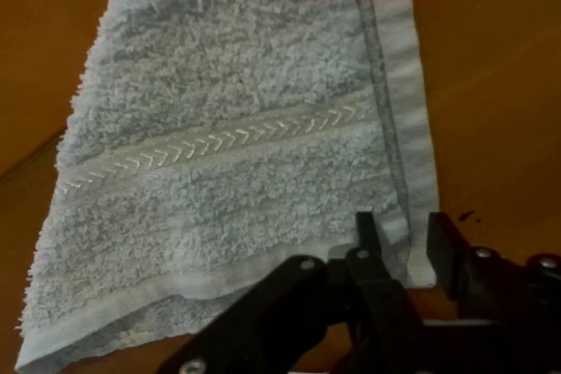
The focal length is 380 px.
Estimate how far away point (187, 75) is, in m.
0.147
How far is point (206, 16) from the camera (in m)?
0.142
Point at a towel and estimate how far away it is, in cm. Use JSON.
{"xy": [218, 93], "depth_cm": 15.0}
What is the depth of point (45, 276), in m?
0.178
